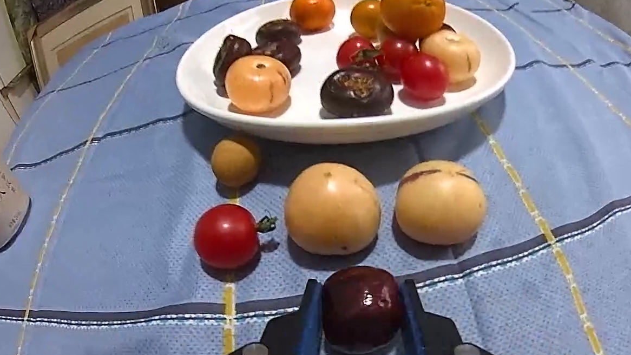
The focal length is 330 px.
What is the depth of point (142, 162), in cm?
19.7
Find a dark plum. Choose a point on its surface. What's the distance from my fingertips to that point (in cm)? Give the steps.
Where the fingertips would meet: pixel (358, 295), depth ≈ 13.1 cm
Dark plum: pixel (363, 308), depth ≈ 10.8 cm
Ahead = object depth − fingertip depth = 10.8 − 13.1 = -2.3 cm
Right of the fingertips ≈ 0.2 cm
Down from the fingertips ≈ -0.1 cm
Straight-line distance = √(ahead² + right² + down²) = √((-2.3)² + 0.2² + (-0.1)²) = 2.3 cm
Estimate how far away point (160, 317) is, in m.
0.128
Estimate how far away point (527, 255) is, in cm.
14.4
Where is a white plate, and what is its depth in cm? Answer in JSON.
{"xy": [494, 90], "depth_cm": 16.6}
